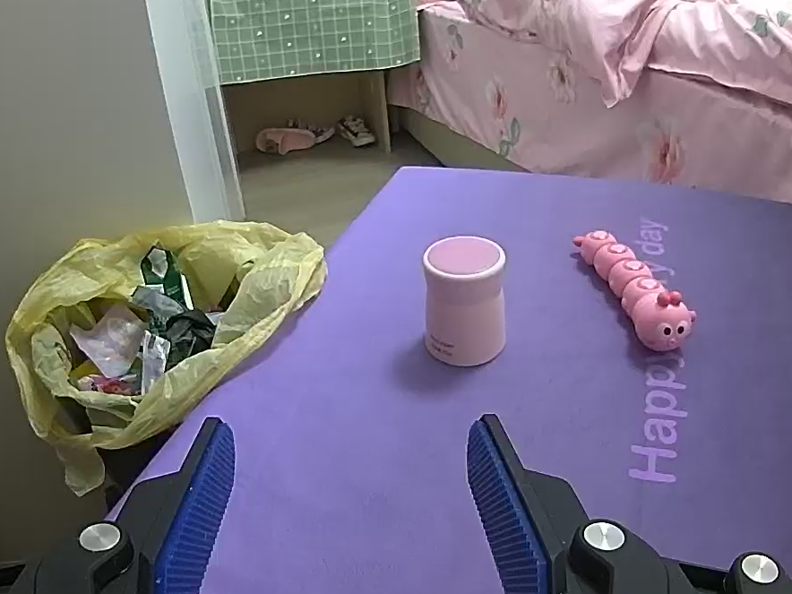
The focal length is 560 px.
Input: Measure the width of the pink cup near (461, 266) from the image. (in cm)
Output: 4.7 centimetres
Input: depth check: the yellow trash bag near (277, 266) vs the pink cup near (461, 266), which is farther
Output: the yellow trash bag
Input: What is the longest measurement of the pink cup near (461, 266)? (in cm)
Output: 8.0 centimetres
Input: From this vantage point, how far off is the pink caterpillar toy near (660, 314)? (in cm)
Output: 30.3 centimetres
